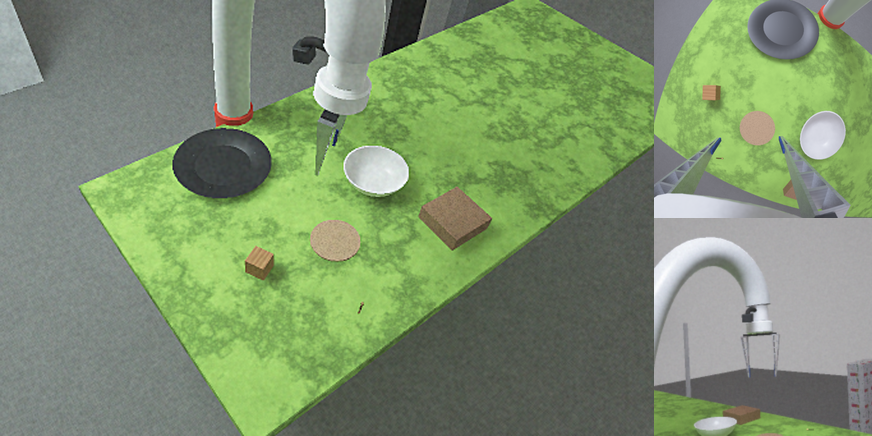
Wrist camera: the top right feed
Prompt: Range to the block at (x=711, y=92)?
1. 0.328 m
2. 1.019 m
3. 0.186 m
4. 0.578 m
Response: 1. 0.328 m

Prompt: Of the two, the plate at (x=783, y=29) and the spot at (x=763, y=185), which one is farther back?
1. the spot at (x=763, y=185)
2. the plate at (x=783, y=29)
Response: 1. the spot at (x=763, y=185)

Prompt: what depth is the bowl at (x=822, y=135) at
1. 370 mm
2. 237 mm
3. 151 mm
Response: 1. 370 mm

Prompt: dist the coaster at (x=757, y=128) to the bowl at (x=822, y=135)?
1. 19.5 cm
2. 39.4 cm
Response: 1. 19.5 cm

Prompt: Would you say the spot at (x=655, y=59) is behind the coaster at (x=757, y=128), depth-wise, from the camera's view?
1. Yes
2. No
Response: 1. Yes

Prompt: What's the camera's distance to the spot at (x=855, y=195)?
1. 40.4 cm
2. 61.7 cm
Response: 1. 40.4 cm

